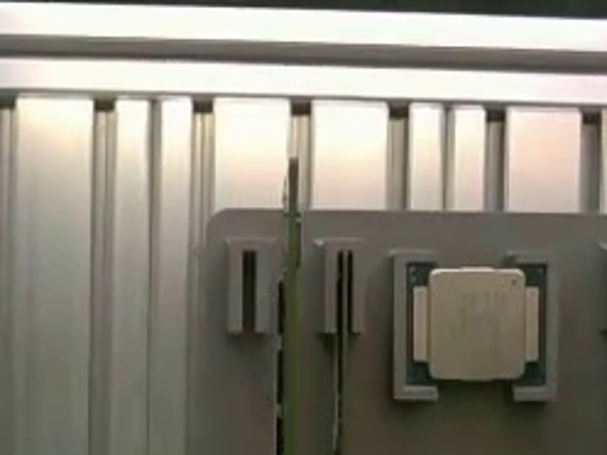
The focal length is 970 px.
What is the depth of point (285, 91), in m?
0.39
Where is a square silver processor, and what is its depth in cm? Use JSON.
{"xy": [471, 316], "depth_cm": 37.3}
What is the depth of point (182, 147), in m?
0.39
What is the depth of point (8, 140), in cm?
39.5
